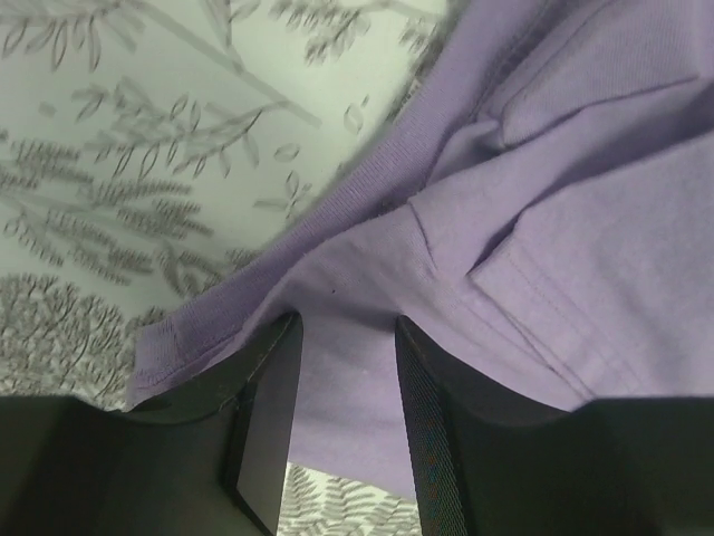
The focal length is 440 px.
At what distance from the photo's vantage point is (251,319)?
0.148 metres

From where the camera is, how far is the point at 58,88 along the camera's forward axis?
10.3 cm

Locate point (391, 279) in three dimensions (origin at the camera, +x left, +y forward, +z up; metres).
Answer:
(-0.015, 0.152, -0.003)

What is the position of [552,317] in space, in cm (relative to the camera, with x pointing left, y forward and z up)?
(-8.1, 17.2, -1.8)

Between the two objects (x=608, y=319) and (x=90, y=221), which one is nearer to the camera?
(x=90, y=221)

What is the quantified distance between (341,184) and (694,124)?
121 millimetres

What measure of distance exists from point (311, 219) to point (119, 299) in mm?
64

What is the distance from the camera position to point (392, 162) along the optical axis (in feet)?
0.423

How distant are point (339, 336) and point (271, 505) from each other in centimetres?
7.0

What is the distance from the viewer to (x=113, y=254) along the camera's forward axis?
125mm

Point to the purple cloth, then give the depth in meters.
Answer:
(536,168), 0.141 meters

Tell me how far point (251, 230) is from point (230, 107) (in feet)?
0.116

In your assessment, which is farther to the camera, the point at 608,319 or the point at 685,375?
the point at 685,375

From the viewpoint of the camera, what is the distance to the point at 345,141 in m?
0.125

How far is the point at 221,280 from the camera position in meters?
0.138

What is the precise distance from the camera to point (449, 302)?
0.521 feet

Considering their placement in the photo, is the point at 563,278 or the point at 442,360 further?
the point at 563,278

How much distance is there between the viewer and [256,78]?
0.112 m
